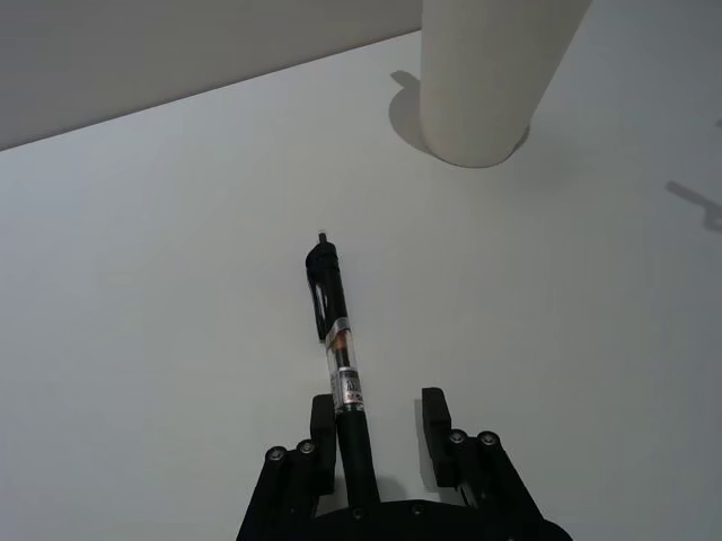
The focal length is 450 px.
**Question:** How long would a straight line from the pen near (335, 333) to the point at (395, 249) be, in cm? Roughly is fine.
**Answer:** 6 centimetres

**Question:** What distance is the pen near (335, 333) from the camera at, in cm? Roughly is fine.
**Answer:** 19 centimetres

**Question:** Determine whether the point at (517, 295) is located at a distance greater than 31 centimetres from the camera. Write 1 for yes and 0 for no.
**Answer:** 0

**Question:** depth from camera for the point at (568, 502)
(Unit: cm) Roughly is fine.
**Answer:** 17 centimetres

